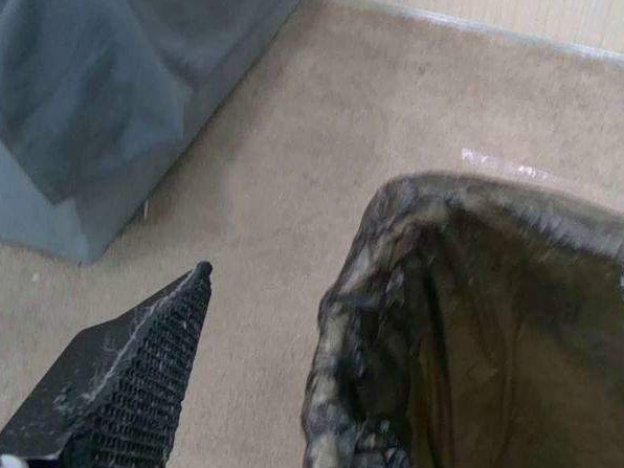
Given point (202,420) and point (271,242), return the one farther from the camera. Point (271,242)
